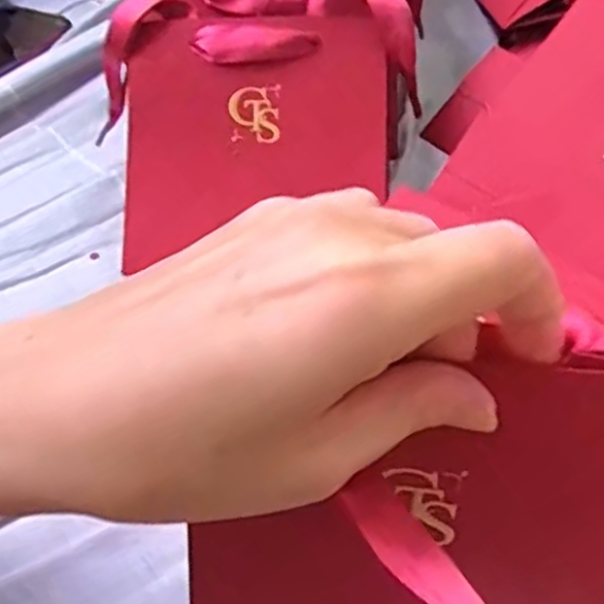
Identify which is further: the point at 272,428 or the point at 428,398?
the point at 428,398

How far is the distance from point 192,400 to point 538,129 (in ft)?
0.856

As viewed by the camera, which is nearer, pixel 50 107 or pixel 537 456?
pixel 537 456

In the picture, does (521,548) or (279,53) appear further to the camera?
(279,53)

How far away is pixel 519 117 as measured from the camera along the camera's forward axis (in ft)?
1.146

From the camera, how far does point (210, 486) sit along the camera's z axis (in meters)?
0.149

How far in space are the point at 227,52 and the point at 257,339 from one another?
291mm

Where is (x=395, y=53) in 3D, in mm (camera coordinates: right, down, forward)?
(49, -130, 388)

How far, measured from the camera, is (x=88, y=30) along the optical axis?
20.68 inches

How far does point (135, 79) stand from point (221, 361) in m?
0.308

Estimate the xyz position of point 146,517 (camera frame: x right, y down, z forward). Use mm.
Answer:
(-33, 45, 151)

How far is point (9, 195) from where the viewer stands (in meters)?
0.432

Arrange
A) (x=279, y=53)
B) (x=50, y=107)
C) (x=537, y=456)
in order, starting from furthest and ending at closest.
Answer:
(x=50, y=107), (x=279, y=53), (x=537, y=456)

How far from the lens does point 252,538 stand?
0.240 metres

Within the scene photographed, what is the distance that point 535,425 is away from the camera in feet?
0.662

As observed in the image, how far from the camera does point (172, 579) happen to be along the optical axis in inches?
11.21

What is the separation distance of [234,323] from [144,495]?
0.039 meters

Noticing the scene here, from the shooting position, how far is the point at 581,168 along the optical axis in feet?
1.090

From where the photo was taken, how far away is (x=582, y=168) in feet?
1.090

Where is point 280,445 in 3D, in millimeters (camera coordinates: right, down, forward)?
(-5, 29, 150)

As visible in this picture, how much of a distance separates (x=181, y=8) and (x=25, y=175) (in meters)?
0.141

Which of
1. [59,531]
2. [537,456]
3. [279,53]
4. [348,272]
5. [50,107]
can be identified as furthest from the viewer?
[50,107]

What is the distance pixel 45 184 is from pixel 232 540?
28.0cm
